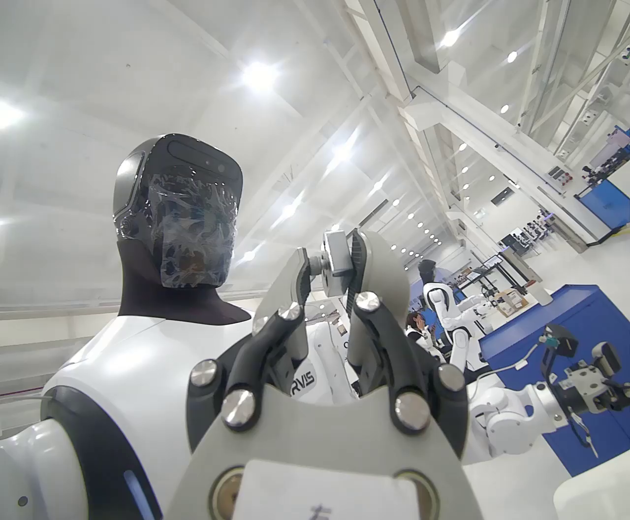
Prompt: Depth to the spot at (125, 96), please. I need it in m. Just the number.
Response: 2.16

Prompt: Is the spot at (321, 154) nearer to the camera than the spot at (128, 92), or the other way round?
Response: spot at (128, 92)

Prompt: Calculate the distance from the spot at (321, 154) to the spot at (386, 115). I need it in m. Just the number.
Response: 1.45

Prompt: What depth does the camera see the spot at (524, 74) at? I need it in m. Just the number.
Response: 4.48

